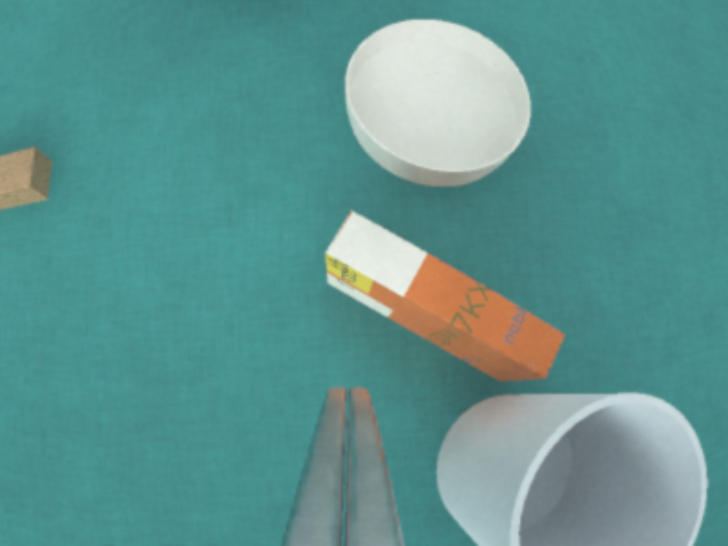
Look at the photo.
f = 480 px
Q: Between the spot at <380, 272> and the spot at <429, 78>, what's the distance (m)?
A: approx. 0.139 m
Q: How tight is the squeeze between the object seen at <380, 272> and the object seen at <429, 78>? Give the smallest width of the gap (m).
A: approx. 0.046 m
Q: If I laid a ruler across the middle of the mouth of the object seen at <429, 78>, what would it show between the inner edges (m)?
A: approx. 0.097 m
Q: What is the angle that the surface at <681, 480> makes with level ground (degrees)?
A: approx. 90°
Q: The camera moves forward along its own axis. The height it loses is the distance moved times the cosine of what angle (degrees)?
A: approx. 14°
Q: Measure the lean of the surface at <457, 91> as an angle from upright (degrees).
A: approx. 90°
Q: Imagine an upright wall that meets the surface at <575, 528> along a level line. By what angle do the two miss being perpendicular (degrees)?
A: approx. 90°
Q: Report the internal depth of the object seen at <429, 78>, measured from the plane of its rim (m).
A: approx. 0.017 m
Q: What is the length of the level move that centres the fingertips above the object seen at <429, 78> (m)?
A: approx. 0.159 m
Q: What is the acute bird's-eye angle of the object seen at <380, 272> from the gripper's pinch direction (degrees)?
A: approx. 29°
